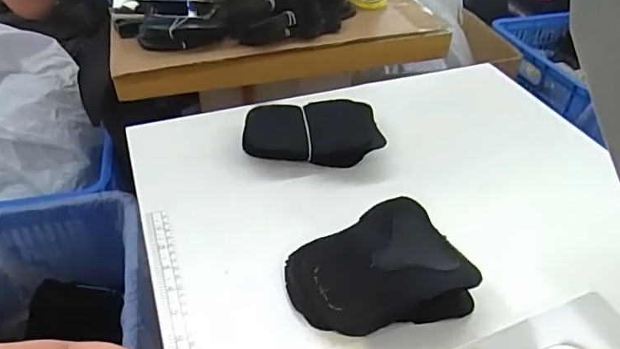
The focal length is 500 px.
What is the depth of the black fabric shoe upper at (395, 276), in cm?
42.1
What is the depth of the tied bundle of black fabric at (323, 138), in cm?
57.1
